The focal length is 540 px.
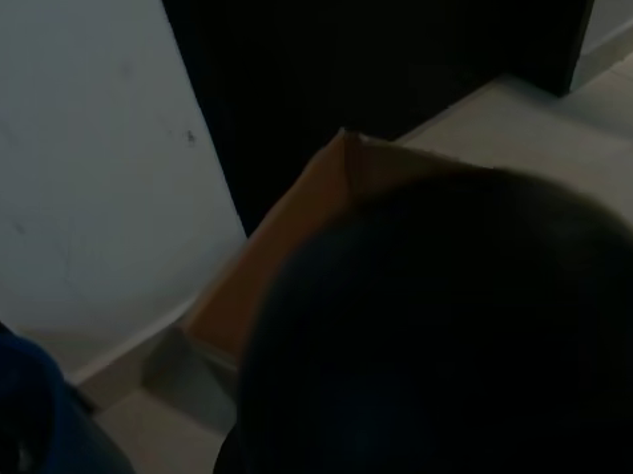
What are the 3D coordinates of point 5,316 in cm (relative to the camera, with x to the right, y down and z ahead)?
(-38.4, 9.9, 67.0)

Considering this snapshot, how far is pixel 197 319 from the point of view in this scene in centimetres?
76.6

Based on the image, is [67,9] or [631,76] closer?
[67,9]

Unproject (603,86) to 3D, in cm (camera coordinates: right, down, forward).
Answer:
(62.2, -32.6, 117.0)

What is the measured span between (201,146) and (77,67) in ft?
0.598

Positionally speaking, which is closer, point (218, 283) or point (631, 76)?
point (218, 283)

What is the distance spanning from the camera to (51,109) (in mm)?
567

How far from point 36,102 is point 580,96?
1.059 meters

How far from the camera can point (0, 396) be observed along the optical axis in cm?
69.4

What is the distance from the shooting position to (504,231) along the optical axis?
3.68 inches

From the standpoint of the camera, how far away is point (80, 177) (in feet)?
2.054

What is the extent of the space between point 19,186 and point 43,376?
22.5 cm

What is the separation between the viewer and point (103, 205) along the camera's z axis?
664mm

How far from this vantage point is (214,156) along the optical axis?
724 mm

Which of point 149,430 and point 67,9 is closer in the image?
point 67,9

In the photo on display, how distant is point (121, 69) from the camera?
1.923 ft

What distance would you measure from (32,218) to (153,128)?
0.171 metres

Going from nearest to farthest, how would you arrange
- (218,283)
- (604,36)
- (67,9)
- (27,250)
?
(67,9), (27,250), (218,283), (604,36)

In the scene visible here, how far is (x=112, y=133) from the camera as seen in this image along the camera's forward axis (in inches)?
24.40

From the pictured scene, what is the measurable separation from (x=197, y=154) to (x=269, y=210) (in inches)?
7.79

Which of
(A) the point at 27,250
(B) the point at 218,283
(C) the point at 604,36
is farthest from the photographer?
(C) the point at 604,36

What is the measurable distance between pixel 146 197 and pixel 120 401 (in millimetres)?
374

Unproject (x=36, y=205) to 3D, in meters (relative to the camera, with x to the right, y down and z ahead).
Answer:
(-0.315, -0.036, 0.613)
